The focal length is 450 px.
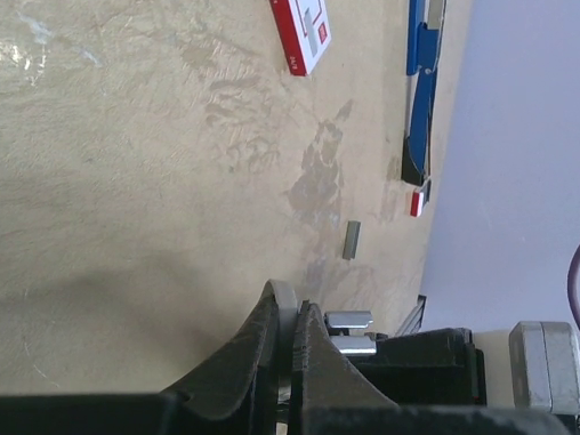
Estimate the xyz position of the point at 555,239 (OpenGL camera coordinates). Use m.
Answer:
(0.486, -0.039, -0.784)

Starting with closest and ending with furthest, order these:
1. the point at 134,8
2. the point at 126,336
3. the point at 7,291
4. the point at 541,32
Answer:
1. the point at 7,291
2. the point at 134,8
3. the point at 126,336
4. the point at 541,32

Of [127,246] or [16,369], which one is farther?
[127,246]

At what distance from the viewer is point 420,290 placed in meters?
0.914

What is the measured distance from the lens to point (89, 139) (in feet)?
0.505

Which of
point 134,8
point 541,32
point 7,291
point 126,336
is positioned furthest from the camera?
point 541,32

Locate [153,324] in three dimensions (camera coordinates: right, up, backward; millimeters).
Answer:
(-60, -48, -199)

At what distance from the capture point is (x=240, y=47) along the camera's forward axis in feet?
0.714

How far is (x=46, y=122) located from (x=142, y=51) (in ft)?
0.151

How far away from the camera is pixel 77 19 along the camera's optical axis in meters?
0.143

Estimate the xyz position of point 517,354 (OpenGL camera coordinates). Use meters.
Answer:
(0.111, -0.067, -0.208)

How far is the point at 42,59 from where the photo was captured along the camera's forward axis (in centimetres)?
13.5

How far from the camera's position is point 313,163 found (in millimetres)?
317

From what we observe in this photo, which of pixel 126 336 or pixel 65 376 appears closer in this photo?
pixel 65 376

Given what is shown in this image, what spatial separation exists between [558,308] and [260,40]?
0.805 meters

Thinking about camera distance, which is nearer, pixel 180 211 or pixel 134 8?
pixel 134 8

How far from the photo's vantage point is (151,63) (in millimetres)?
171

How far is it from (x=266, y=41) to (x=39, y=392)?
18.8cm

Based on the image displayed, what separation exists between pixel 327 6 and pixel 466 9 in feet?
1.856

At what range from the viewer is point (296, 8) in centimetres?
23.6

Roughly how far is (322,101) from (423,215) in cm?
48.9

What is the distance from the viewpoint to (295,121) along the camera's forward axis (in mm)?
281
